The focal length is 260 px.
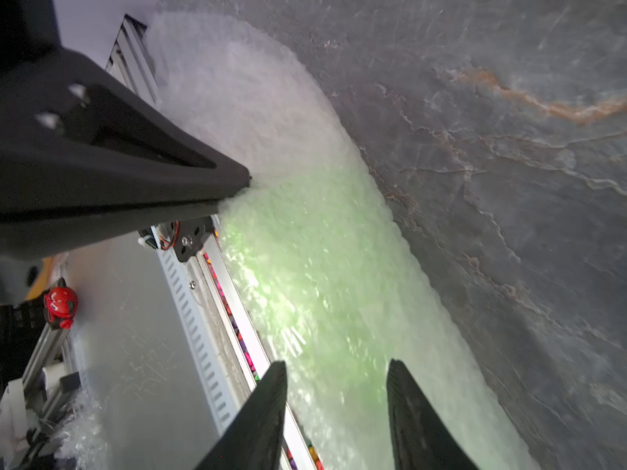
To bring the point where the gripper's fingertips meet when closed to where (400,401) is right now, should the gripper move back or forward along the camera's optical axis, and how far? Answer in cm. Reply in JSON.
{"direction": "back", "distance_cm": 1.9}

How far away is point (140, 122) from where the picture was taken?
11.1 cm

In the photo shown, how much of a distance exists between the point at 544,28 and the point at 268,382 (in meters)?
0.211

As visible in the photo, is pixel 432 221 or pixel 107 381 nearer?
pixel 432 221

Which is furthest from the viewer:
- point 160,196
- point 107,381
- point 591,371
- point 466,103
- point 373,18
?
point 107,381

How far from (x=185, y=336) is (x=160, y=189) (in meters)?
0.298

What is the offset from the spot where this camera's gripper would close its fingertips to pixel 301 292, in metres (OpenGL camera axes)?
(-0.013, 0.025, -0.022)

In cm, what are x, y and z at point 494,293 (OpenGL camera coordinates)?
(10.8, -3.3, -14.9)

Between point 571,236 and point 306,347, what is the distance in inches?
5.75

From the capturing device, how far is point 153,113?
4.47 inches

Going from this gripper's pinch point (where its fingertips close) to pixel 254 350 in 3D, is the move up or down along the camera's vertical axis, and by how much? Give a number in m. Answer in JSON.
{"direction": "down", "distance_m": 0.061}

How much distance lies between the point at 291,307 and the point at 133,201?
2.76 inches

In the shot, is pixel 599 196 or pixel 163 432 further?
pixel 163 432

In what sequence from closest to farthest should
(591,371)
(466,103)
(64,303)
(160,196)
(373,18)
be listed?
1. (160,196)
2. (591,371)
3. (466,103)
4. (373,18)
5. (64,303)

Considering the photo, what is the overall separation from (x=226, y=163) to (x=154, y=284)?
1.120 ft

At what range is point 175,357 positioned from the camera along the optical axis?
0.361 meters

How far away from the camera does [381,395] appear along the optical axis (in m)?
0.114

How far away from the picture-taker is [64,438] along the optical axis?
0.560 meters

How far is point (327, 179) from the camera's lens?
13.8 cm

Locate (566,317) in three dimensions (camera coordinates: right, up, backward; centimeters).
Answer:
(13.4, -4.1, -13.0)

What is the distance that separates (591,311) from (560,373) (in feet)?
0.113

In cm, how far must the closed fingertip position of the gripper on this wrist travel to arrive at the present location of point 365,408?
3.0

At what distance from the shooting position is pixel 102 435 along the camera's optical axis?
1.643ft

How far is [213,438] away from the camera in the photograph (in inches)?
12.28

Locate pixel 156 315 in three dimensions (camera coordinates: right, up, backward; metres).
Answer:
(-0.217, -0.104, -0.390)

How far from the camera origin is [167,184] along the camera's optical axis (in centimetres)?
10.2

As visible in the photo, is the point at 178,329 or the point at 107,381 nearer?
the point at 178,329
